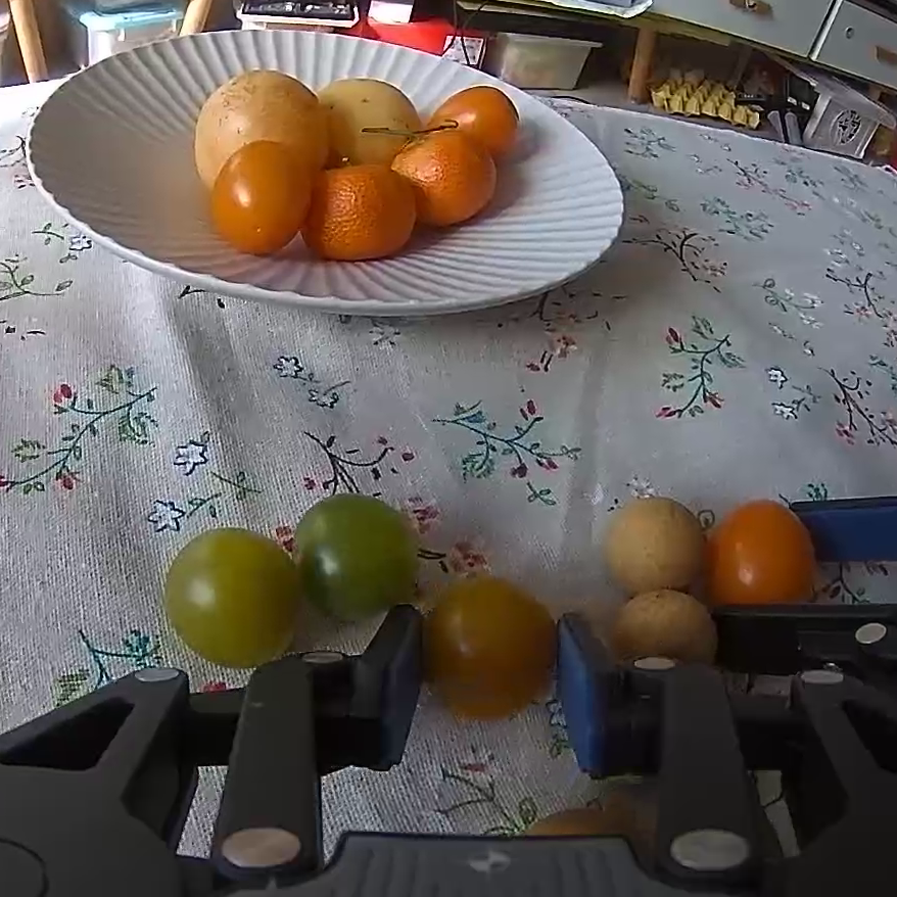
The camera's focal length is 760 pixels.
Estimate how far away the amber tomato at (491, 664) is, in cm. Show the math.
Real size ≈ 2.9 cm
Endpoints: (489, 575), (493, 720)
Apparent size = √((493 − 489)² + (720 − 575)²) = 145 px
Distance from the camera = focal length × real size ÷ apparent size = 760 × 2.9 ÷ 145 = 15.2 cm
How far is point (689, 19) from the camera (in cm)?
121.1
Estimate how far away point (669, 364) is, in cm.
25.3
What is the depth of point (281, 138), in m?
0.222
